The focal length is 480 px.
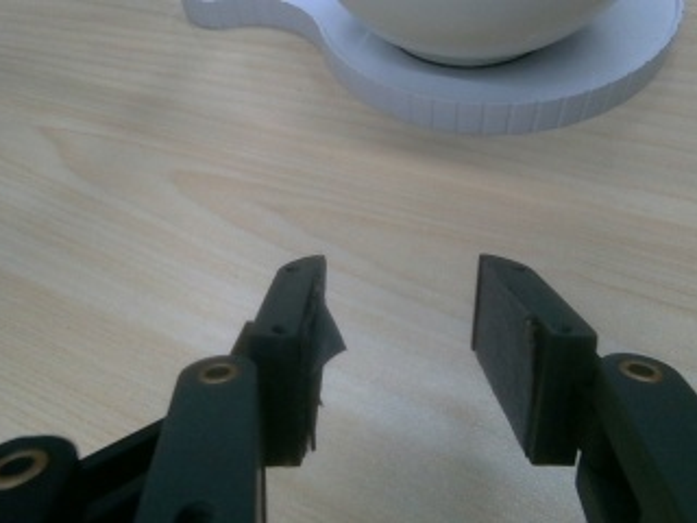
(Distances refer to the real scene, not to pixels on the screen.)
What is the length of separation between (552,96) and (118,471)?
0.184 m

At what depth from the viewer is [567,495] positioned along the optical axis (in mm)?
119

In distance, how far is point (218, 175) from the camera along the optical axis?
0.656ft

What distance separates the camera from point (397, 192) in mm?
182

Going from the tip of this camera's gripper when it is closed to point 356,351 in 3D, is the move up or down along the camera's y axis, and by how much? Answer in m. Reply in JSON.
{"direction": "down", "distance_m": 0.022}

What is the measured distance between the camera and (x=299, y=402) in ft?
0.245

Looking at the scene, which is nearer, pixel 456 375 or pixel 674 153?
pixel 456 375

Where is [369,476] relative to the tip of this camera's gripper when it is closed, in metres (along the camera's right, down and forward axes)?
(-0.005, 0.052, 0.017)

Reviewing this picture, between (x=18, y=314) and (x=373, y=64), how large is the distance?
0.171m

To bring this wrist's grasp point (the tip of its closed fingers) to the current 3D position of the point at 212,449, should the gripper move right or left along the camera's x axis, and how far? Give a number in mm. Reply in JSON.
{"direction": "left", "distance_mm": 26}

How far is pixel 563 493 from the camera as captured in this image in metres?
0.120

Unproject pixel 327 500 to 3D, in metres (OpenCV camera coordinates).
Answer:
(-0.006, 0.064, 0.127)

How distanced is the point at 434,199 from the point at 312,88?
3.47 inches

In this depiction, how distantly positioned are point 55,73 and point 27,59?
0.028m

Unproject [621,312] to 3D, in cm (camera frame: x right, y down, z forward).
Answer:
(8.5, 1.6, 14.4)

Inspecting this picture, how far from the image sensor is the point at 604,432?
6.5cm

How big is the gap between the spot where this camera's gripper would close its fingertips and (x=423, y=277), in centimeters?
5.1

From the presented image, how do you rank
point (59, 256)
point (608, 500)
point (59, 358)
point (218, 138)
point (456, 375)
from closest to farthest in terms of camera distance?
point (608, 500) → point (456, 375) → point (59, 358) → point (59, 256) → point (218, 138)

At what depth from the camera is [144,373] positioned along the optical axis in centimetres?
15.5

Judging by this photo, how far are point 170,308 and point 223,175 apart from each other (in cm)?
6.2

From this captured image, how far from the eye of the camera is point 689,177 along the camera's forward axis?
168mm

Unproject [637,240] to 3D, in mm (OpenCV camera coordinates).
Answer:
(97, -7, 157)

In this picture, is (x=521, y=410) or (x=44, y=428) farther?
(x=44, y=428)

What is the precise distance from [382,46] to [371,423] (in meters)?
0.159

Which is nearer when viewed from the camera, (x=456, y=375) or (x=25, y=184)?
(x=456, y=375)

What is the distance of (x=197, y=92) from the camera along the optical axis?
0.765ft

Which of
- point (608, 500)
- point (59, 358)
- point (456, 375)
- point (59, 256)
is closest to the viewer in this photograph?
point (608, 500)
